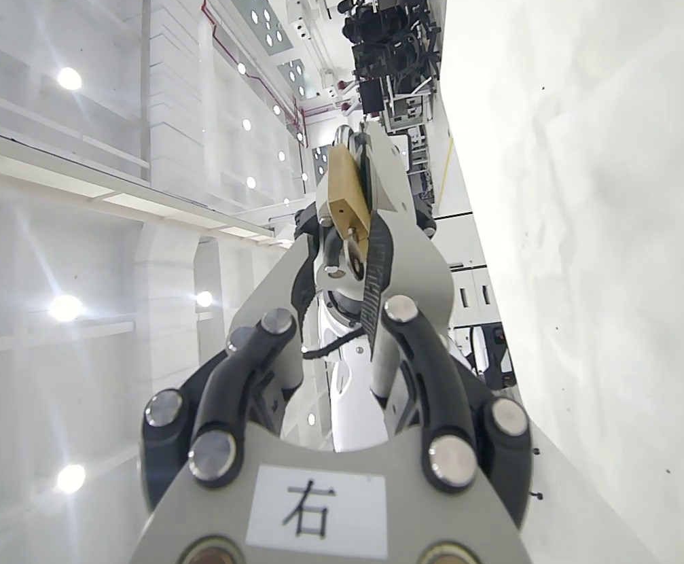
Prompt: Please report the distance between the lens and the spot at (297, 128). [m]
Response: about 6.725 meters

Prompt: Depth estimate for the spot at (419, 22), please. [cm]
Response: about 361.7 centimeters

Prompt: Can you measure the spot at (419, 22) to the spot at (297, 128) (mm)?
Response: about 3661 millimeters

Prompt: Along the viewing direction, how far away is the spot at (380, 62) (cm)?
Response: about 395.3 centimeters

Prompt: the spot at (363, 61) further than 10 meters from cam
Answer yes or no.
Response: no

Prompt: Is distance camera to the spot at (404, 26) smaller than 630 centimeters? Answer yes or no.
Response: yes

